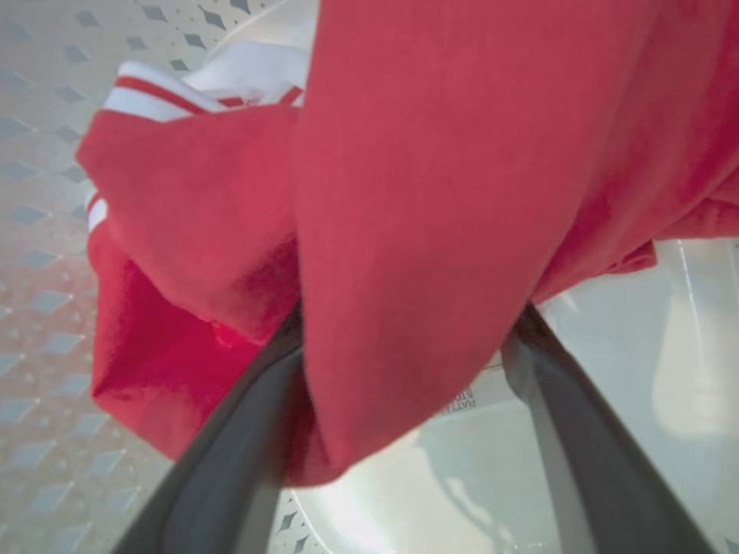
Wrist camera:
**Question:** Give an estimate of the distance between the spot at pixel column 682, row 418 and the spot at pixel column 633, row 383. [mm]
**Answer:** 25 millimetres

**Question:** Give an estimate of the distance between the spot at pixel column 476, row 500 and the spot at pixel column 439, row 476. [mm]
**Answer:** 20 millimetres

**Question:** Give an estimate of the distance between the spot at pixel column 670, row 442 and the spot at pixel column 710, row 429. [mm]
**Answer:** 17 millimetres

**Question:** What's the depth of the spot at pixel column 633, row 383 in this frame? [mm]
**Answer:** 152 millimetres

